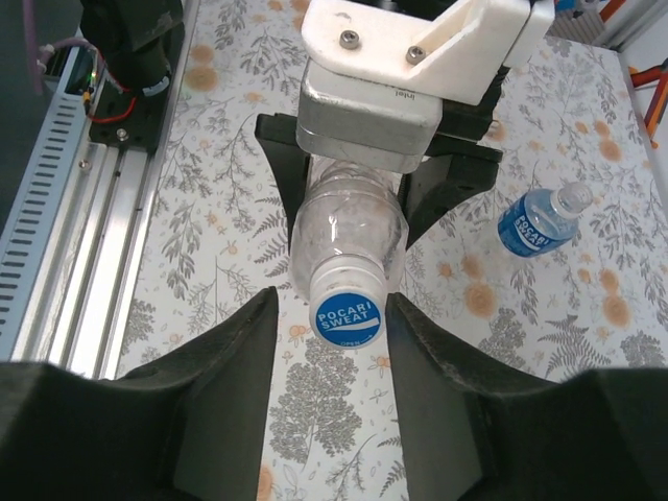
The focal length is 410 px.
<question>Please provide the x, y, z coordinates, in centimeters, of the blue-labelled bottle in a frame centered at the closed fingertips of the gripper and aligned with the camera (x right, y up, z forward).</question>
<answer>(19.7, 4.2, 24.5)</answer>
